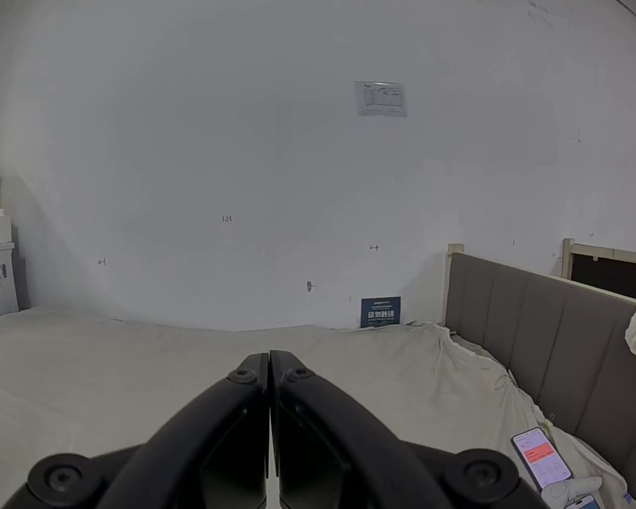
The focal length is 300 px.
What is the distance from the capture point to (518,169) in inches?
48.54

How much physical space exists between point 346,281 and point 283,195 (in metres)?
0.44

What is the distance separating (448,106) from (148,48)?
146.4cm

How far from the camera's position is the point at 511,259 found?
50.73 inches

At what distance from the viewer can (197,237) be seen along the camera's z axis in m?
1.17

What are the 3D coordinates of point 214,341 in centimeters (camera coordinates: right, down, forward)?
(-38.3, 33.6, 104.6)

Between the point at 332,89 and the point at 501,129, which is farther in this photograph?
the point at 501,129

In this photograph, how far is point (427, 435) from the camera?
54.2 cm

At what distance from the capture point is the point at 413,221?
1.23 meters

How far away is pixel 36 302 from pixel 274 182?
59.95 inches

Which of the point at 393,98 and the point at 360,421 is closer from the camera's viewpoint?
the point at 360,421

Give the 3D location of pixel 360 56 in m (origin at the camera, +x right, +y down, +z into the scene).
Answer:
(0.216, -0.867, 1.114)

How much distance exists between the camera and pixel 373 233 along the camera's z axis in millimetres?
1220

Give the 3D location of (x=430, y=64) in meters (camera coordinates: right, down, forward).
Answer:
(0.559, -0.859, 1.137)

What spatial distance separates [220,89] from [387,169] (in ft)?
2.62

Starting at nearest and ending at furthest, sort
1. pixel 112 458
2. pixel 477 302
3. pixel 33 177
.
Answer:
pixel 112 458, pixel 477 302, pixel 33 177

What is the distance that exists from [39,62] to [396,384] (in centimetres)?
240.7

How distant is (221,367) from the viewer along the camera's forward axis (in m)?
0.84

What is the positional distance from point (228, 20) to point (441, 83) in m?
1.05

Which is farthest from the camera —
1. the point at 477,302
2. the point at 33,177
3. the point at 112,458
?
the point at 33,177

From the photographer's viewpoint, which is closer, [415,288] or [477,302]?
[477,302]

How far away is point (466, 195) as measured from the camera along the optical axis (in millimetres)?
1230

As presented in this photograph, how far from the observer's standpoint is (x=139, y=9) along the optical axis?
0.98 m
